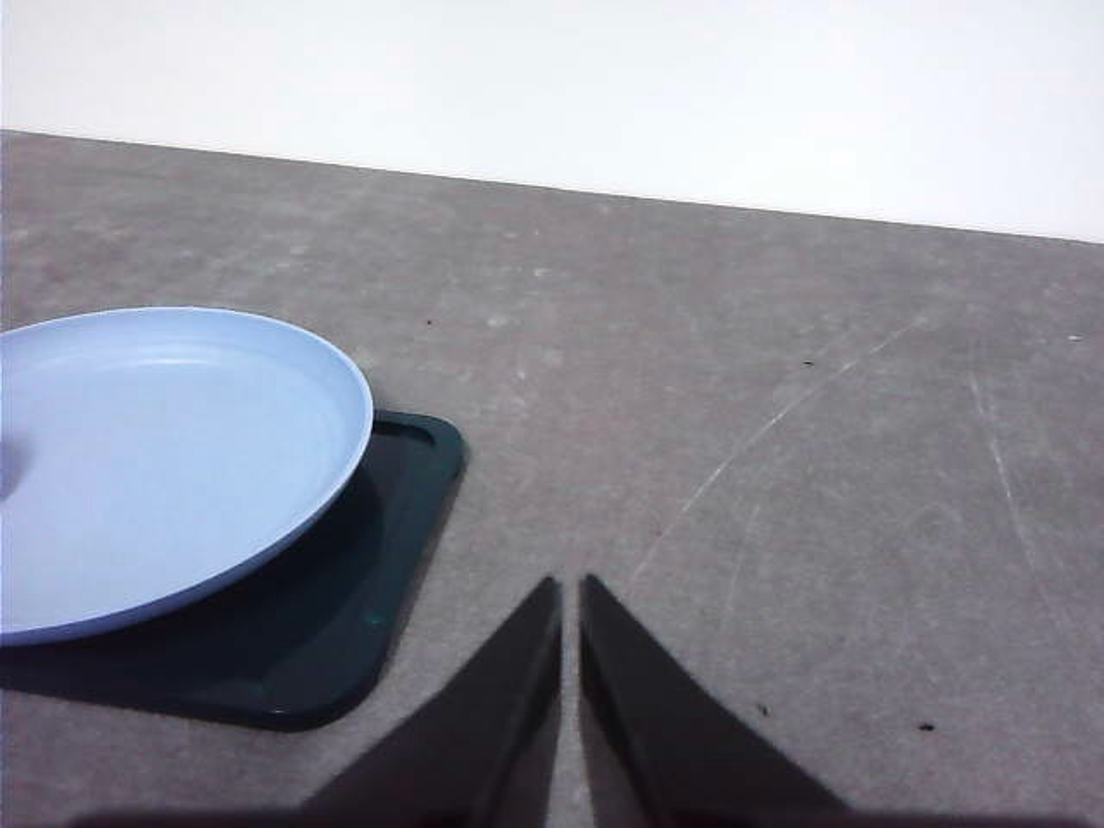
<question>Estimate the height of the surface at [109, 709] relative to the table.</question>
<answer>It's 0.0 cm up.</answer>
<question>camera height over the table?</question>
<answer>The camera is at 21.0 cm.</answer>
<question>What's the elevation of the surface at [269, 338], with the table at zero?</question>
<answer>It's 2.9 cm up.</answer>
